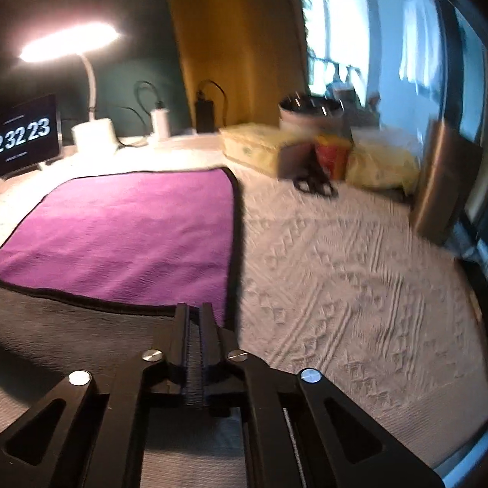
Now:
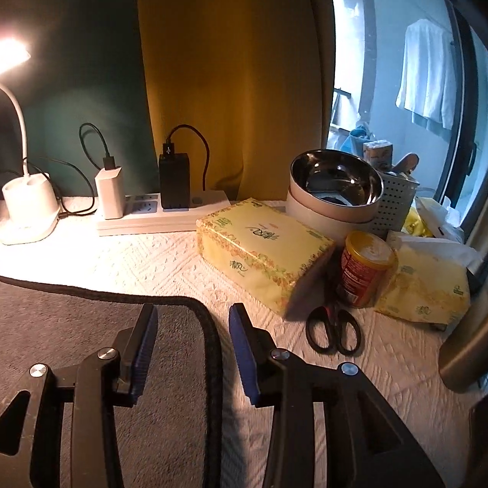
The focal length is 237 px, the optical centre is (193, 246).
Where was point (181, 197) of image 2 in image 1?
[209, 126]
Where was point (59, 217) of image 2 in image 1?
[118, 148]
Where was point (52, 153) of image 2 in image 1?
[113, 103]
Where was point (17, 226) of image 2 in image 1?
[85, 154]
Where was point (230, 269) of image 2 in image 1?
[243, 155]
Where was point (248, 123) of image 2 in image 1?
[251, 79]
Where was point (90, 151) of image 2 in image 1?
[142, 100]
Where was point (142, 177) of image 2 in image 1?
[180, 119]
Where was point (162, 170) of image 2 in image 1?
[196, 108]
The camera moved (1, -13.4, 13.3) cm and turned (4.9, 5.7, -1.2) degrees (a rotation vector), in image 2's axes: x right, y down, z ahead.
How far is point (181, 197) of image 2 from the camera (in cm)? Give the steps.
Same point in image 1: (209, 126)
Lens distortion: too large to triangulate
Depth by eye ≈ 30.3 cm
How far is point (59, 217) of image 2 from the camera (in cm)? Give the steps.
Same point in image 1: (118, 148)
Lens distortion: too large to triangulate
Depth by eye ≈ 33.8 cm
